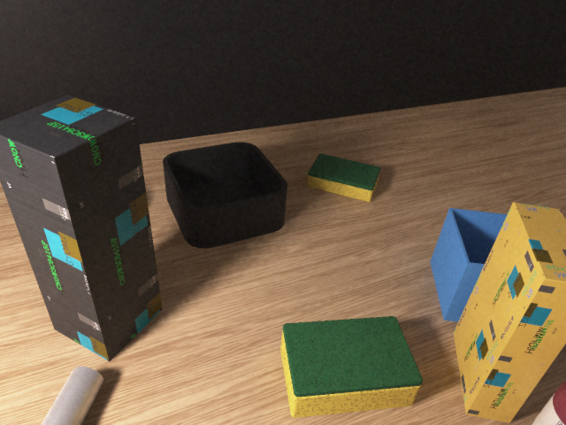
Prompt: Need depth of the surface at <444, 324> from the camera. Give it in cm.
Response: 47.1

Prompt: Hey, which is nearer the camera, the box at <514, 313> or the sponge at <343, 177>?
Response: box

Prompt: What depth does the camera see the bin at <223, 185> at in cm?
Response: 64.5

